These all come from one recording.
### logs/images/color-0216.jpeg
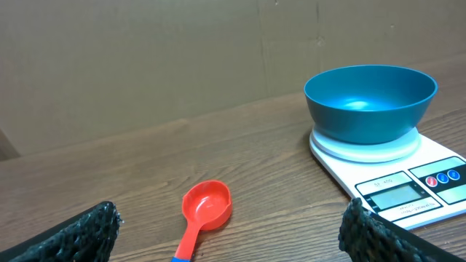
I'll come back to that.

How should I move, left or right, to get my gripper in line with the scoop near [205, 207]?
Left for the scoop near [205, 207].
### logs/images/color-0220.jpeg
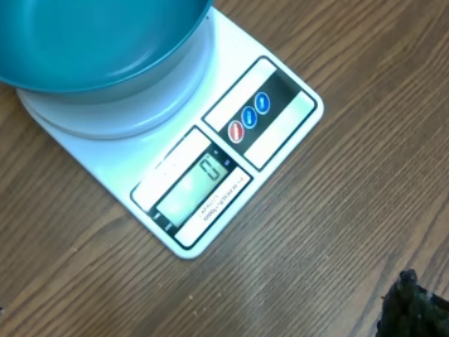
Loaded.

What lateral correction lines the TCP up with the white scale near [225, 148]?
Probably 2.1 cm right.
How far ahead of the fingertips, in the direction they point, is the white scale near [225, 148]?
It's 18.7 cm.
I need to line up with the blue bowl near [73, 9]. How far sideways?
8.5 cm left, roughly.
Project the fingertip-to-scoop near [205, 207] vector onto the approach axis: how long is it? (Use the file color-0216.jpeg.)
Approx. 16.7 cm.
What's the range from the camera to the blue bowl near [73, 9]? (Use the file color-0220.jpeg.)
It's about 28.7 cm away.
